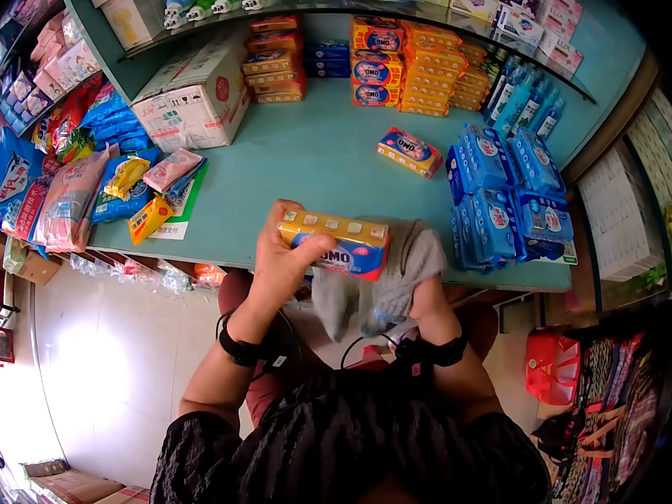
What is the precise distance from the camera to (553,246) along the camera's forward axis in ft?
1.09

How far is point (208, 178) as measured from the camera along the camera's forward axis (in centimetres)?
46.9

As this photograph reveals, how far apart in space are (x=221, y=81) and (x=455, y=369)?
634 mm

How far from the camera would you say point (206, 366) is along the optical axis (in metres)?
0.28

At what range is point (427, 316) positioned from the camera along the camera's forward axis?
0.30 metres

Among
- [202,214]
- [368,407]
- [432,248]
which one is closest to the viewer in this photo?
[432,248]

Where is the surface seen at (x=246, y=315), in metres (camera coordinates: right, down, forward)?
(-0.102, 0.072, 0.276)

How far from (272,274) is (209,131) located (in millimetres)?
382

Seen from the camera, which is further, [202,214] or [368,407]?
[202,214]

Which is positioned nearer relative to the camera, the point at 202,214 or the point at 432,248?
the point at 432,248

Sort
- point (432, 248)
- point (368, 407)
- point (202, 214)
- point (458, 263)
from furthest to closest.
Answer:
1. point (202, 214)
2. point (458, 263)
3. point (368, 407)
4. point (432, 248)

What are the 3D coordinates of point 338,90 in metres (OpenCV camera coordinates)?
(0.015, -0.411, 0.565)

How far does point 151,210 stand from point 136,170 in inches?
4.75

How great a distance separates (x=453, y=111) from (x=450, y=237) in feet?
1.32

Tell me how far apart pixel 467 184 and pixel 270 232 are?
0.33m

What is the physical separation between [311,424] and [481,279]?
1.168ft

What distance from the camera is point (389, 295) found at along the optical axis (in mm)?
304

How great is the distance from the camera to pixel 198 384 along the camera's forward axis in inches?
10.91

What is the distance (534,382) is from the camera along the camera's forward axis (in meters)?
0.77

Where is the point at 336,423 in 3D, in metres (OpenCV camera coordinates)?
(0.004, 0.183, 0.233)

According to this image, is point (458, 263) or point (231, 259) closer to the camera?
point (458, 263)

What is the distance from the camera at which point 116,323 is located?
3.890ft

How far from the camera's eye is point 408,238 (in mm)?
278
